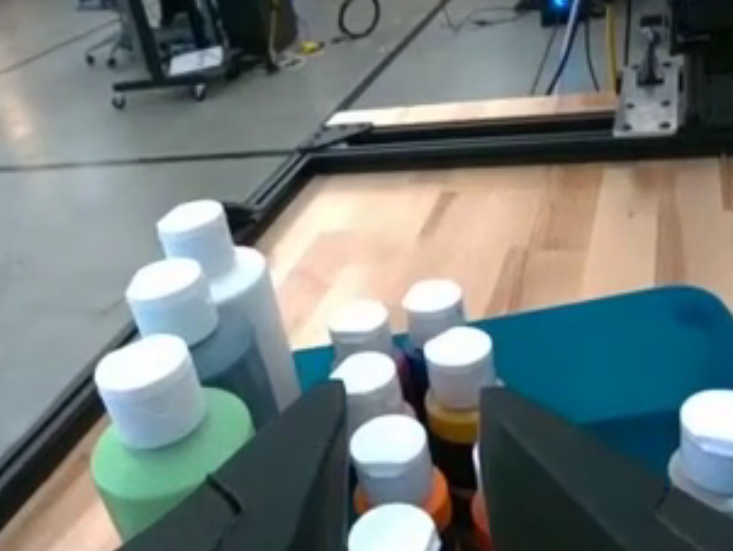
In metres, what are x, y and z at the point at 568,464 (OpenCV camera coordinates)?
(0.020, 0.019, 0.080)

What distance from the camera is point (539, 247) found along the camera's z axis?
1.873 ft

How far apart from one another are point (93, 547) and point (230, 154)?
3189mm

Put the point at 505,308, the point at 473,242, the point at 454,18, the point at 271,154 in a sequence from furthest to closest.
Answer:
the point at 454,18 > the point at 271,154 > the point at 473,242 > the point at 505,308

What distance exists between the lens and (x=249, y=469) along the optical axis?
0.078 m

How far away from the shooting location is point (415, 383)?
0.341 metres

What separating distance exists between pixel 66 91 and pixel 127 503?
5288 millimetres

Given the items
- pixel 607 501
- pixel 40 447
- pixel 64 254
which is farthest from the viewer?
pixel 64 254

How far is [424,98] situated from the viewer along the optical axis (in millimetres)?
3689

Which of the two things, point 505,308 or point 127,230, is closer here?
point 505,308

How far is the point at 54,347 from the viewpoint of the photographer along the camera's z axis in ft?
7.606

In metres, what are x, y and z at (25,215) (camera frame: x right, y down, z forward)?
(-1.457, -0.254, 3.305)

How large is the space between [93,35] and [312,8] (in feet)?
5.511

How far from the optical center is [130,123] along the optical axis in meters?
4.160

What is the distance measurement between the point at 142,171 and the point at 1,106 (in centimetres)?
216.8

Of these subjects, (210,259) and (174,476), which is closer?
(174,476)

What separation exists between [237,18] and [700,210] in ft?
14.960

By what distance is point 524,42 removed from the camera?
13.633 feet

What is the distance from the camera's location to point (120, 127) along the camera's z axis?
163.08 inches

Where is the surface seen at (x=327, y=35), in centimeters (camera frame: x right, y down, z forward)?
(-25.3, -151.0, 496.3)

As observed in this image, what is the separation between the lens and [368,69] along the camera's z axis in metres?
4.216

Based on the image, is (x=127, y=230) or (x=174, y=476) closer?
(x=174, y=476)

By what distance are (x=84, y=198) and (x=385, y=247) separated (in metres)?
3.016
